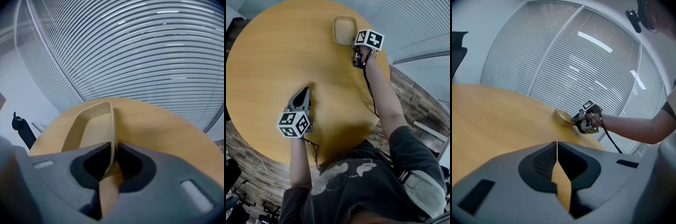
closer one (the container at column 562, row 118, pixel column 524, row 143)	Pixel column 524, row 143.
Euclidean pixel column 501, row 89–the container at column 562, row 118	0.560 metres.
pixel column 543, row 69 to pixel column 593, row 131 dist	0.738 metres.
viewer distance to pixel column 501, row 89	0.398 metres.
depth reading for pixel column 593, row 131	0.316 metres.
